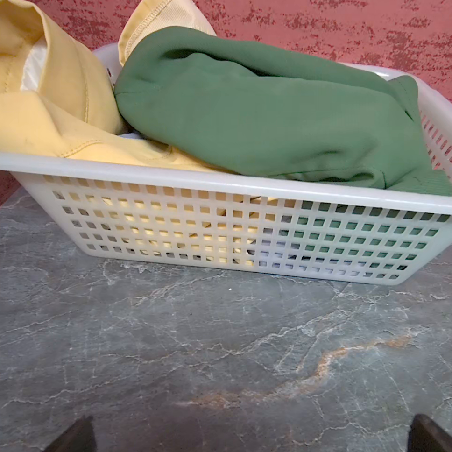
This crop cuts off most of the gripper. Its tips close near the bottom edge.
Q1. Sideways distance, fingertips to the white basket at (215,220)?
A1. Estimate: 2.4 cm to the left.

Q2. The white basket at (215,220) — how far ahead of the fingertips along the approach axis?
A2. Estimated 13.3 cm.

